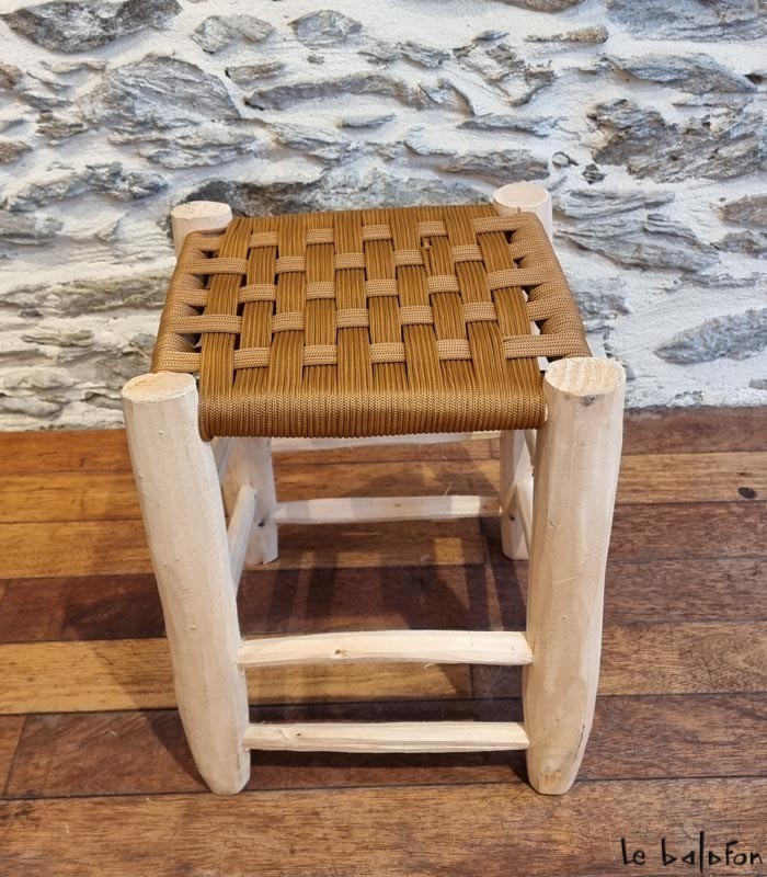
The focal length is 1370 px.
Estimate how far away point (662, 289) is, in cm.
160.1
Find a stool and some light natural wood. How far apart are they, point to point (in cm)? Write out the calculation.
Stool: pixel (373, 382), depth ~ 104.2 cm
Light natural wood: pixel (569, 562), depth ~ 106.7 cm
Gap in the image plane ~ 20.7 cm
Depth gap = 106.7 - 104.2 = 2.5 cm
Straight-line distance = sqrt(gap in the image plane**2 + depth gap**2) = sqrt(20.7**2 + 2.5**2) = 20.9 cm
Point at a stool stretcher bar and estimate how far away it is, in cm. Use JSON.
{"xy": [388, 648], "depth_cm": 111.7}
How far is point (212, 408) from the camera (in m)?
1.03
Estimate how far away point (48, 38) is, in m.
1.41
